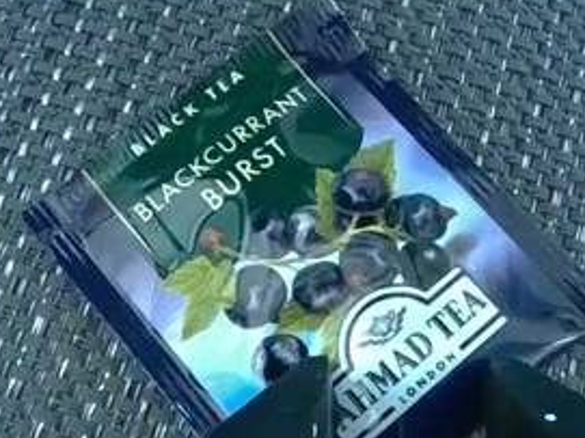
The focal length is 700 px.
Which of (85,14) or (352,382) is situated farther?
(85,14)

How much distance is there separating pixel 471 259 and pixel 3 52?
3.56 inches

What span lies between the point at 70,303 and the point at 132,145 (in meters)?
0.029

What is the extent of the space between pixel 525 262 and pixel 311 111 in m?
0.045

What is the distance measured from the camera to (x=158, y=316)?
4.37 inches

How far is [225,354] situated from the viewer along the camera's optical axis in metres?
0.108

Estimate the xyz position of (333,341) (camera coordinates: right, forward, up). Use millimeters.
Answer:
(6, 108, -19)

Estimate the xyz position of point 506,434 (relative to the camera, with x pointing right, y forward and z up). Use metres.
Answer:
(0.028, 0.087, -0.028)

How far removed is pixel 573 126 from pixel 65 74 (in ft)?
0.304

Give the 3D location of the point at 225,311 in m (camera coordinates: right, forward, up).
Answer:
(-0.011, 0.111, -0.015)

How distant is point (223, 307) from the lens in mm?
111

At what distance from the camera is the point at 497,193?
0.389ft

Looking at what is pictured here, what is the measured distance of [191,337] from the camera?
10.9 cm

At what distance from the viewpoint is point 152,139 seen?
4.84 inches

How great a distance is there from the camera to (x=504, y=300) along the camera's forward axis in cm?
11.0

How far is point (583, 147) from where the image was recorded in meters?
0.127

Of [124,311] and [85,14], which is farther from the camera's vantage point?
[85,14]

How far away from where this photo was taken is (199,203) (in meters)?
0.118

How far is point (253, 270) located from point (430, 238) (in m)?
0.029

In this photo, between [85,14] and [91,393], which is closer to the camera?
[91,393]

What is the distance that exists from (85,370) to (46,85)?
0.171ft
